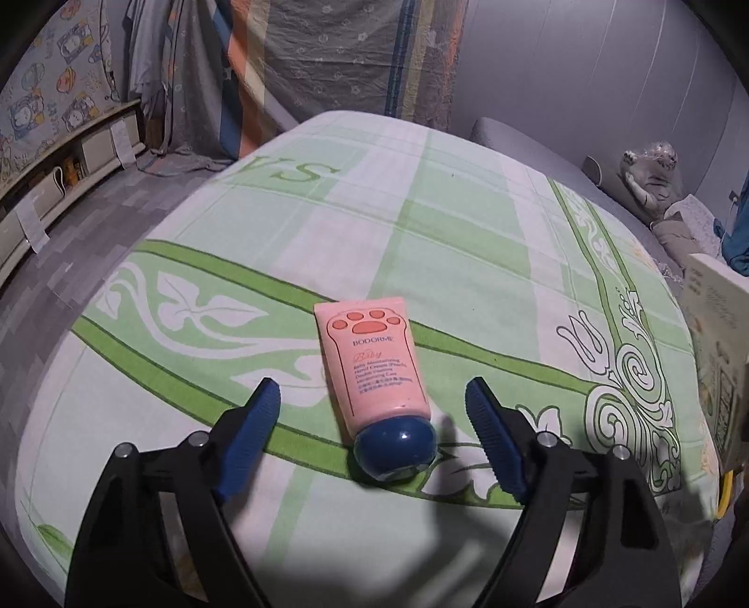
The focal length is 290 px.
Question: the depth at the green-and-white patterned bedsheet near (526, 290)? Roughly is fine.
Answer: about 0.21 m

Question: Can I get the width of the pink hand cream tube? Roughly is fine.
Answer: about 0.04 m

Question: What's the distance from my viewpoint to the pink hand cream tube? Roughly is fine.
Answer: about 0.13 m

